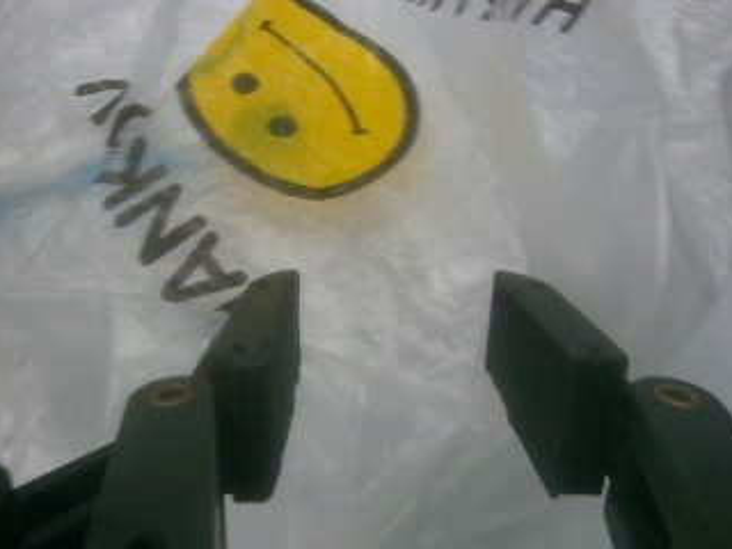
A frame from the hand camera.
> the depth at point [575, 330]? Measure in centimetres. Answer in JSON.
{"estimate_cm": 7.8}
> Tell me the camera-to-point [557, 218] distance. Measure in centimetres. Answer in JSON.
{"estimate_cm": 18.9}
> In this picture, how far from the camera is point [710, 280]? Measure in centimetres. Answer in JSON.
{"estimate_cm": 17.7}
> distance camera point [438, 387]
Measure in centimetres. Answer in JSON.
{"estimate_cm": 16.9}
